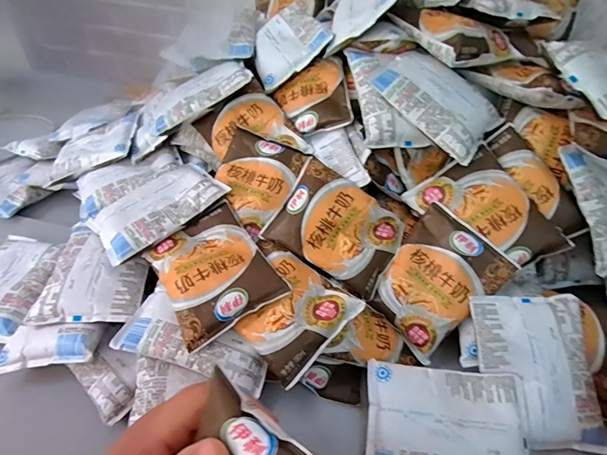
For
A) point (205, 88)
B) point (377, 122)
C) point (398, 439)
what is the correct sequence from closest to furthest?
point (398, 439), point (377, 122), point (205, 88)

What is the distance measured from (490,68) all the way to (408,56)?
0.313ft

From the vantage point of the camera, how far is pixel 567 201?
0.389m

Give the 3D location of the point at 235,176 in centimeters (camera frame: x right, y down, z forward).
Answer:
(-7.3, -5.5, 42.1)

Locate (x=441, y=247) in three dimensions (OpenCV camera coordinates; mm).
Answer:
(133, 19, 377)

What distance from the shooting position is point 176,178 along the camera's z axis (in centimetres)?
43.1

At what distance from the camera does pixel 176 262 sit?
35.8 cm

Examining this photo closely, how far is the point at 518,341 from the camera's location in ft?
1.114

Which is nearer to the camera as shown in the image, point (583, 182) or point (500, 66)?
point (583, 182)

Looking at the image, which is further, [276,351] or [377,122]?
[377,122]

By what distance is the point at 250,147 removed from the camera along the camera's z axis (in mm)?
423

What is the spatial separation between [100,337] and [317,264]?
0.675 feet

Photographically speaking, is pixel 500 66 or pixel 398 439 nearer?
pixel 398 439

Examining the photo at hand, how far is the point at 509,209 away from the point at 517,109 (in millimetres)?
121

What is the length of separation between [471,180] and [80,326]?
0.393 meters

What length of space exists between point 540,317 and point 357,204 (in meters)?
0.191

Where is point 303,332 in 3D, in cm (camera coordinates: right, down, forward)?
(0.0, 8.8, 32.6)

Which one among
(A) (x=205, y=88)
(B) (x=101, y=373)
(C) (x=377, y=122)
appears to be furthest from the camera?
(A) (x=205, y=88)

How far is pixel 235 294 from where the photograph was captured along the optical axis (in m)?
0.335

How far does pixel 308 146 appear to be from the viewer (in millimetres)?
428

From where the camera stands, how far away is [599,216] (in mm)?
366

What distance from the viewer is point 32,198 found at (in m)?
0.530

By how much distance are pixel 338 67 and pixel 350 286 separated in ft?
0.807
